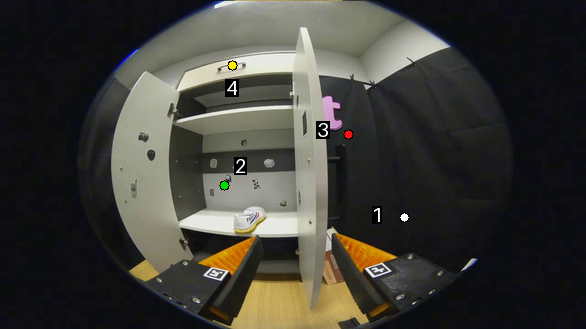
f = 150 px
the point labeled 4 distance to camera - 419 mm.
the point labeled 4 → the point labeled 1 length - 1367 mm.
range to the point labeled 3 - 947 mm.
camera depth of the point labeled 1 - 736 mm.
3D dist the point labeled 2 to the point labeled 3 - 867 mm.
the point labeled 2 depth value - 706 mm.
